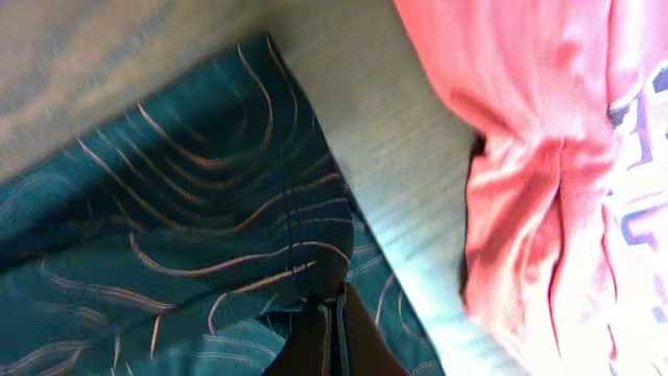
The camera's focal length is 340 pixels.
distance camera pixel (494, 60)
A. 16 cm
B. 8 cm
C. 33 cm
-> A
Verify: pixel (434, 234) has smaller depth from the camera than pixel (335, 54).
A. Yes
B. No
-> B
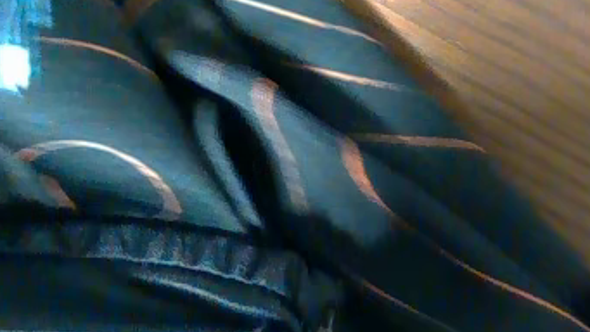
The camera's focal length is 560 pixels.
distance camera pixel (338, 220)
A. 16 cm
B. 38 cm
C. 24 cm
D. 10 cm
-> D
